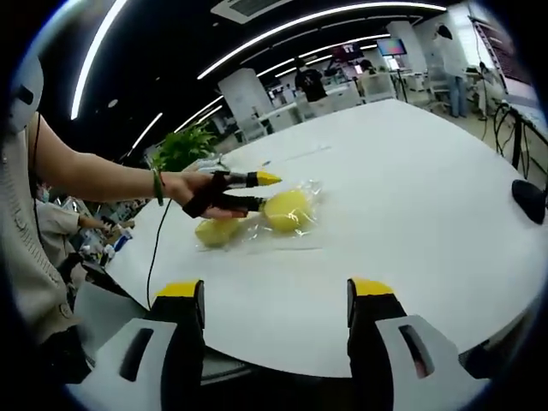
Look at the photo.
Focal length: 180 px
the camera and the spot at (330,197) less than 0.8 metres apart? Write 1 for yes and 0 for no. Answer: 1
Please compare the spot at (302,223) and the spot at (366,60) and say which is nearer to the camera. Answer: the spot at (302,223)
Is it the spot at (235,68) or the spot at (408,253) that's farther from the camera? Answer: the spot at (235,68)
